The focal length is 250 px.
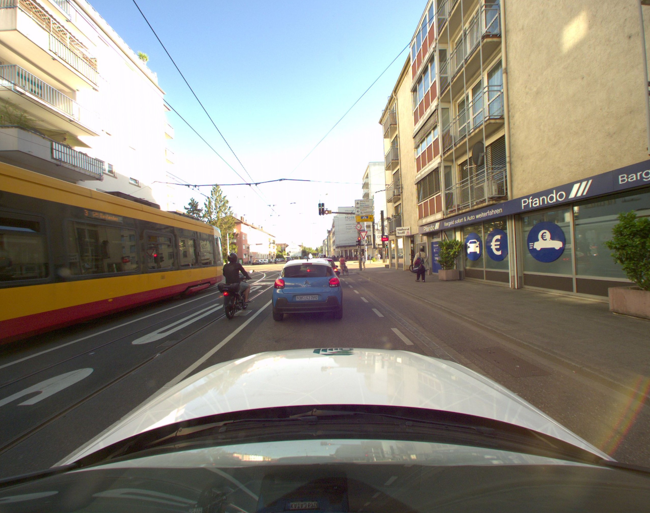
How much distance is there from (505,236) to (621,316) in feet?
15.1

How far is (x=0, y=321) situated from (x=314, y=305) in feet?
17.1

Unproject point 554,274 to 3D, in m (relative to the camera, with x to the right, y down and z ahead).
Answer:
(6.50, 0.50, 6.84)

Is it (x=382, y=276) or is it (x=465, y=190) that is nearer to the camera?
(x=465, y=190)

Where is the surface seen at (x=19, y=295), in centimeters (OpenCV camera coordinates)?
(-519, 65, 431)

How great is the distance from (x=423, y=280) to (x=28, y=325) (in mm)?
12066

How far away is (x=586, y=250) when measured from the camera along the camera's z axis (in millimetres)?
6041

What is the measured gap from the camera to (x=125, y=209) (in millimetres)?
6859

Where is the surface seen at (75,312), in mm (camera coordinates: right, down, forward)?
(-5251, 1160, 5315)

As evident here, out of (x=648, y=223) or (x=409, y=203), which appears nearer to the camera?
(x=648, y=223)

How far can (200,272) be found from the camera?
36.0 ft

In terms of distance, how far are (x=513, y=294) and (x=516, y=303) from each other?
1.19m

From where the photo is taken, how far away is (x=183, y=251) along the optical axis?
9.54 metres

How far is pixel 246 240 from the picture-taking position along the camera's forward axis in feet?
246

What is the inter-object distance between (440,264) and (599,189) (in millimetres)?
6696

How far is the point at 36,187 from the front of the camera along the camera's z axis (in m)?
4.69

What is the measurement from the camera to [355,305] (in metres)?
7.56

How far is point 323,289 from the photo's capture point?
5.73m

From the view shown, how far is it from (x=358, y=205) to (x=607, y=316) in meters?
19.7

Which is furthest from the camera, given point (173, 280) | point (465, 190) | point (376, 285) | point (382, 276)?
point (382, 276)

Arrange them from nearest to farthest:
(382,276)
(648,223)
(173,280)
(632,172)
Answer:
1. (648,223)
2. (632,172)
3. (173,280)
4. (382,276)

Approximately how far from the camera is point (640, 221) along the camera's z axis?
181 inches

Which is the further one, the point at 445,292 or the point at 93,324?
the point at 445,292
